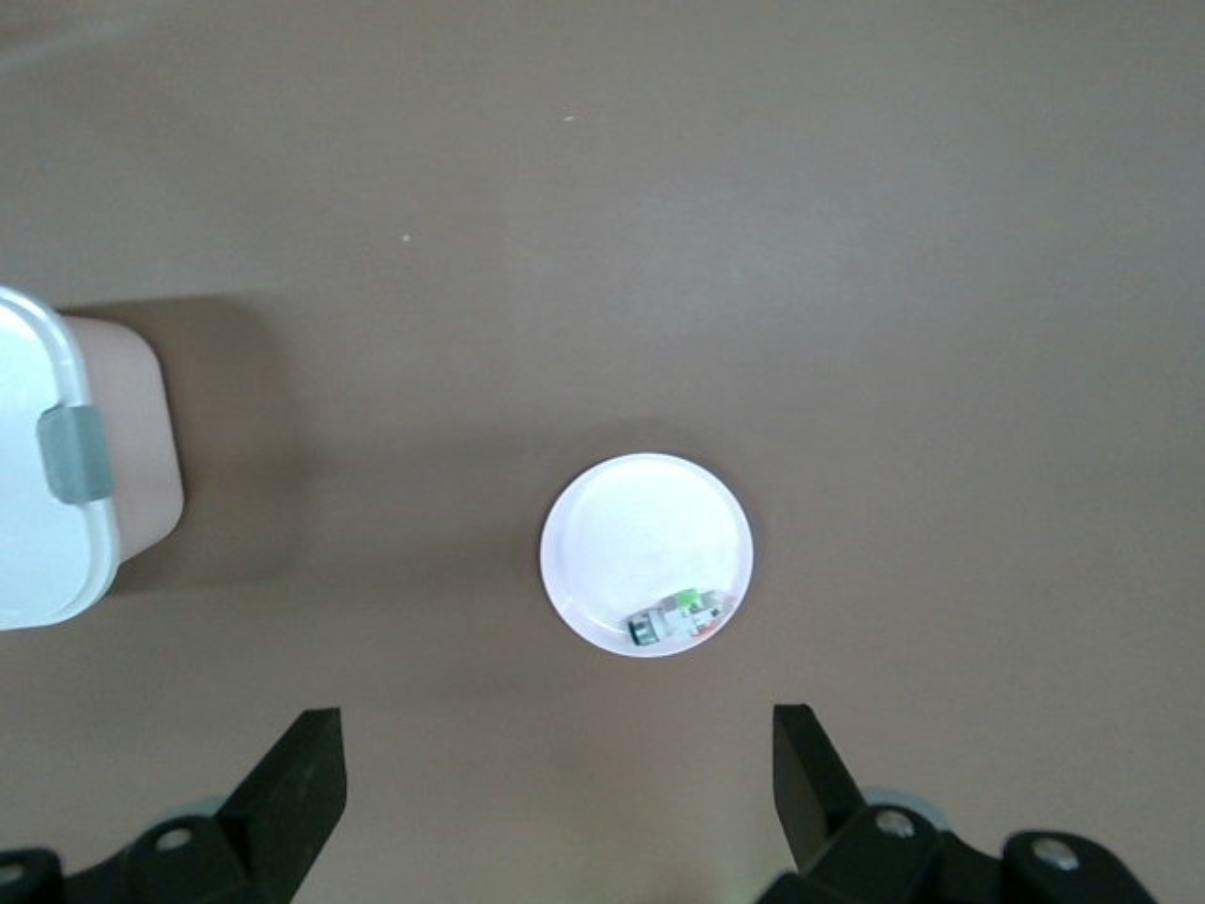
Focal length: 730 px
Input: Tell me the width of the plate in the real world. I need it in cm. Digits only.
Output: 18.5
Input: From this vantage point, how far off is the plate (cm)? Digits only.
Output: 64.2
